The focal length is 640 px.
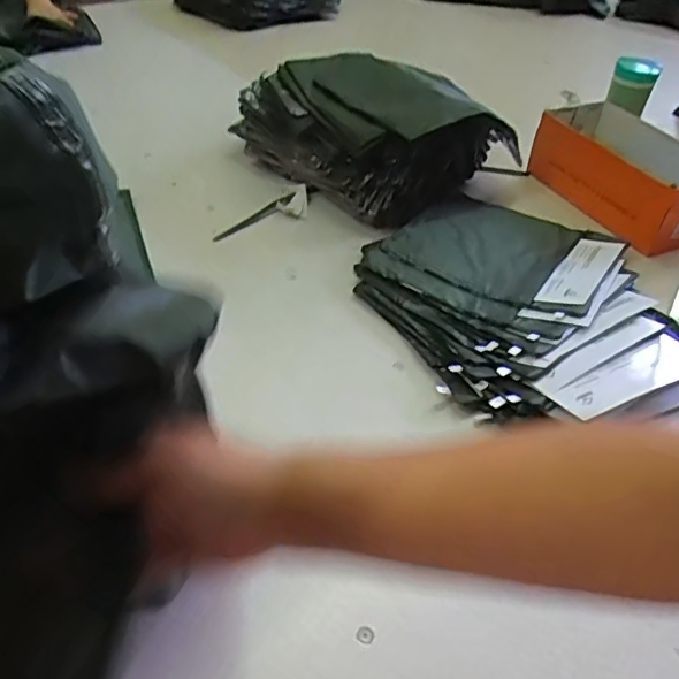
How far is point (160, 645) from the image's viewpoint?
506mm

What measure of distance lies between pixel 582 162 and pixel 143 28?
1.114 meters

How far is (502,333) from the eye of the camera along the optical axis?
80.8cm

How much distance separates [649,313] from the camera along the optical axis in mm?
878

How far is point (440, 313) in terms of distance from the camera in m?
0.845

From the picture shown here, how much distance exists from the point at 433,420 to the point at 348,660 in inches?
11.39

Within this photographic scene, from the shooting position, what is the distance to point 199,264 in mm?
947

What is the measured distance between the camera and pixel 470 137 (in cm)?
103.8

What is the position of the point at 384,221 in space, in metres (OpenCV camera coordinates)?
(0.071, -0.183, 0.999)

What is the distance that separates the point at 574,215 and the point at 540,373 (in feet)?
1.452

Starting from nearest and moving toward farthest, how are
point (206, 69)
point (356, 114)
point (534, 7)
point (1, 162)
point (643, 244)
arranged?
point (1, 162)
point (356, 114)
point (643, 244)
point (206, 69)
point (534, 7)

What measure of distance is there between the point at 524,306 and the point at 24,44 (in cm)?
128.9

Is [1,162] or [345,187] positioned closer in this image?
[1,162]

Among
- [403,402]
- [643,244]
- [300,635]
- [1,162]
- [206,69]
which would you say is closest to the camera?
[1,162]

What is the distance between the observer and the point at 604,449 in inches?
11.01

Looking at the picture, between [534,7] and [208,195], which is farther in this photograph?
[534,7]

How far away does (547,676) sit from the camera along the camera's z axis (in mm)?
535

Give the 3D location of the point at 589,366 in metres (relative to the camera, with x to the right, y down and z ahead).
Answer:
(0.302, 0.033, 0.776)

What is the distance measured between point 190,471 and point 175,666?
0.260 meters

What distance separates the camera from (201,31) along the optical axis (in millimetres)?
1613

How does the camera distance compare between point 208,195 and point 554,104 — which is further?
point 554,104

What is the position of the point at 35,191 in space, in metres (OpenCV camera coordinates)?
(-0.093, -0.045, 0.197)
